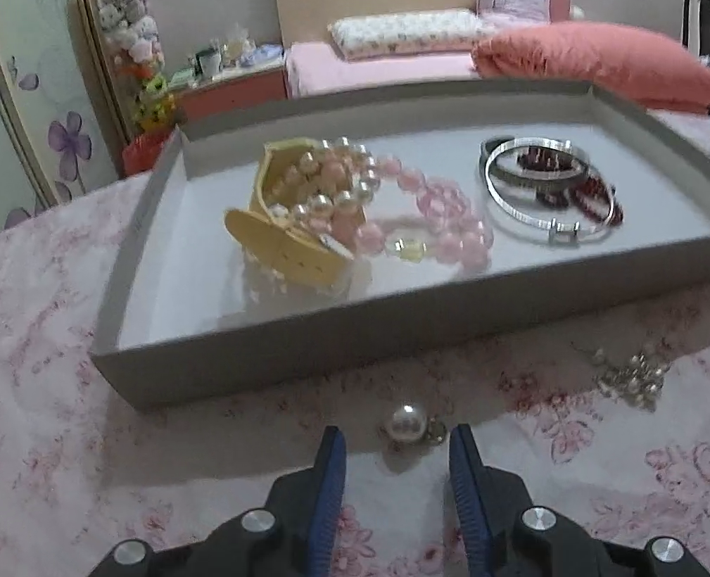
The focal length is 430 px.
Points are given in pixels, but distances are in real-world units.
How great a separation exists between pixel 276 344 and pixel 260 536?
7.0 cm

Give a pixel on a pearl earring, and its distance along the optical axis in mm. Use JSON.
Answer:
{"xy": [409, 424], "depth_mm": 125}

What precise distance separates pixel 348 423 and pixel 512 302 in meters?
0.068

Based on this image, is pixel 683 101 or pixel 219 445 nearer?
pixel 219 445

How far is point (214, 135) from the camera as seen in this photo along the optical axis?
0.275 m

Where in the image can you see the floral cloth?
(13,473)

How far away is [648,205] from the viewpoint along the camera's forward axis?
0.207 metres

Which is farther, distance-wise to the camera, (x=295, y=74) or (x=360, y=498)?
(x=295, y=74)

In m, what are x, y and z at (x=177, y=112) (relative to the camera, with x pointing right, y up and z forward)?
(-0.793, 0.787, 1.695)

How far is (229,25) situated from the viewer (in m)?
1.681

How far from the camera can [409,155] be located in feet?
0.855

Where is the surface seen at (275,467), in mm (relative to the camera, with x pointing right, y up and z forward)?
(-26, -56, 127)

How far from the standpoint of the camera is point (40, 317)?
19.9cm

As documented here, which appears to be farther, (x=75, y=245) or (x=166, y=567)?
(x=75, y=245)

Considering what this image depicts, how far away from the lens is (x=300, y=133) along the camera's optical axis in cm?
28.2

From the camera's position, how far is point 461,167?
246 millimetres

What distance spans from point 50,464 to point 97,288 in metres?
0.104

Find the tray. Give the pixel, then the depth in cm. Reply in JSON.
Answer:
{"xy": [288, 364], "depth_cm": 14.2}

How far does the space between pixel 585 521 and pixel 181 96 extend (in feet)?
6.192

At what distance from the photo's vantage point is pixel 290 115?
28.0 centimetres
